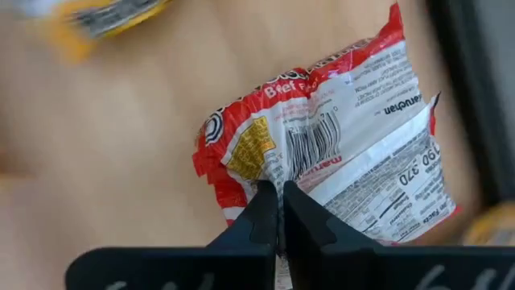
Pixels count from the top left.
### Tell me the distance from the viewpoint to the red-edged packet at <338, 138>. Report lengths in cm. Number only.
12.1

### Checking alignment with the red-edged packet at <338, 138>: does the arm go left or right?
right

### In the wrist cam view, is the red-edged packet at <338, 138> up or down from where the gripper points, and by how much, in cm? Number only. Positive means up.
1.7

